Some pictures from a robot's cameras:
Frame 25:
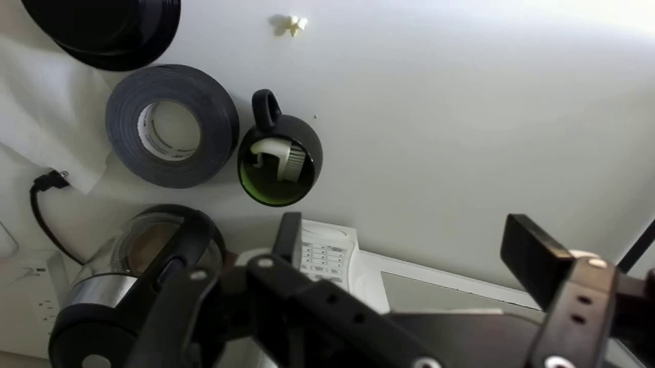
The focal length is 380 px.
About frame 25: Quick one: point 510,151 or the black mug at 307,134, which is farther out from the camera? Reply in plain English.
Measured from the camera, the farther of the black mug at 307,134 and point 510,151 is point 510,151.
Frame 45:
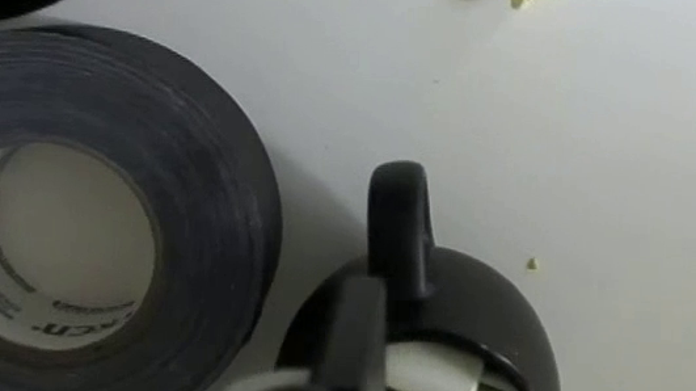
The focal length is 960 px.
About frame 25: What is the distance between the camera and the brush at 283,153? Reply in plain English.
The photo places the brush at 283,153 at a depth of 425 millimetres.
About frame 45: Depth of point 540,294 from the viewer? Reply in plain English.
Relative to the camera, point 540,294 sits at a depth of 398 millimetres.
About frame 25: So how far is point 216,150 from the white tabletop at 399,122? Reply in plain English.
Measured in 3D, the distance from point 216,150 to the white tabletop at 399,122 is 246 millimetres.
